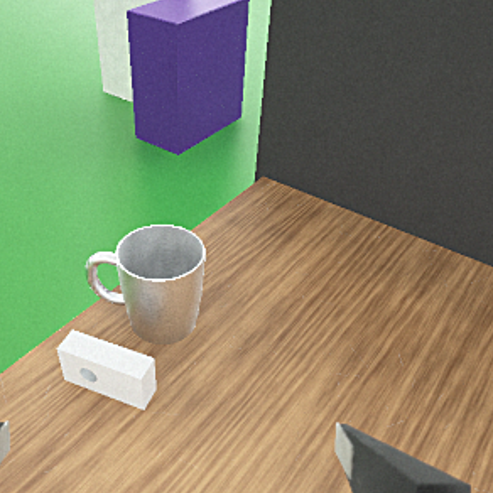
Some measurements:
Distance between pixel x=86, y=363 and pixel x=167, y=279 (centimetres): 8.7
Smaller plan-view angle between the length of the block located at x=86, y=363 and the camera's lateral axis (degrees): 19
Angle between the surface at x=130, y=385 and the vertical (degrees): 1
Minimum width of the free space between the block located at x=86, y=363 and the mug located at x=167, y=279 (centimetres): 3.6
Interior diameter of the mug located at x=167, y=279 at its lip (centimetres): 6.7
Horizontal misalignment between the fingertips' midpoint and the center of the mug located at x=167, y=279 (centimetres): 24.7
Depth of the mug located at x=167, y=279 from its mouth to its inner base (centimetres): 7.2
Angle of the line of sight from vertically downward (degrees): 52
